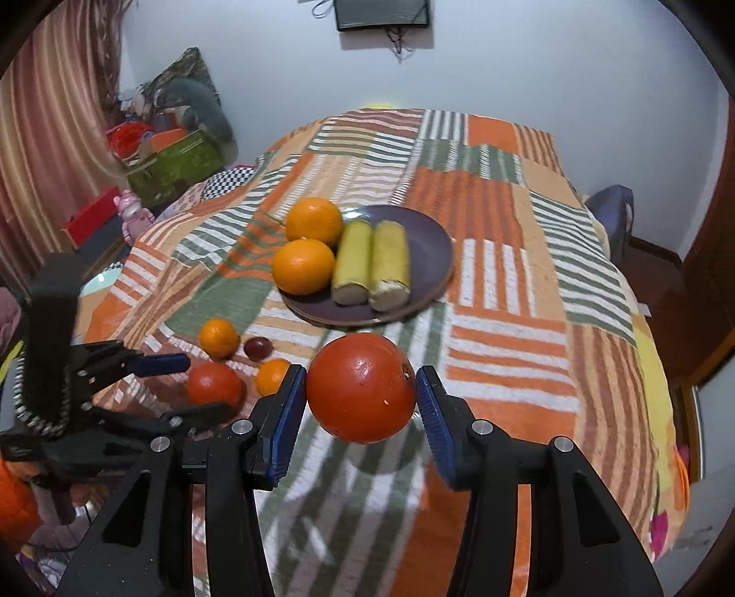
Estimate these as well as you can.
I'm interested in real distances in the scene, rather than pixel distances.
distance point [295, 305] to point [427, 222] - 181 mm.
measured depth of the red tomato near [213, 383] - 187 mm.
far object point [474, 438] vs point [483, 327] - Point [483, 327].
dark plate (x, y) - [426, 243]
